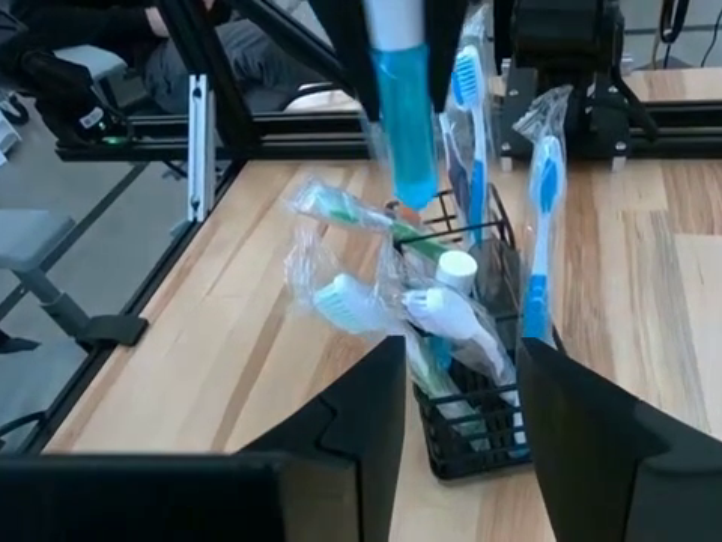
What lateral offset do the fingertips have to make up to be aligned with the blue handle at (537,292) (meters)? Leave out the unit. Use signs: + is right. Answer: 0.047
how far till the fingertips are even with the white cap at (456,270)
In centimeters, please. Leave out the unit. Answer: 16.8
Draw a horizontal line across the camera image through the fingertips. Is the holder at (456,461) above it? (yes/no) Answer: No
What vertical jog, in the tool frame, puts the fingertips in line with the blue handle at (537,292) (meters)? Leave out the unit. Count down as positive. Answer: 0.035
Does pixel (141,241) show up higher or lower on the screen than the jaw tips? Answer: Higher
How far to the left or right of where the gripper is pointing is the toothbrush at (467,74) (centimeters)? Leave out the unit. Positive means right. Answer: 1.7
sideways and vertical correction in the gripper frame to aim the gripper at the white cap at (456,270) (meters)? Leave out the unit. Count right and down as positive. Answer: (0.012, 0.042)
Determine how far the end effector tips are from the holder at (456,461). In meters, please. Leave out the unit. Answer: 0.197
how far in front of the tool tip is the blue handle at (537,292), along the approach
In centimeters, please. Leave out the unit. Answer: 11.8
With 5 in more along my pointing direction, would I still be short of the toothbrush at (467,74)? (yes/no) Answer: Yes
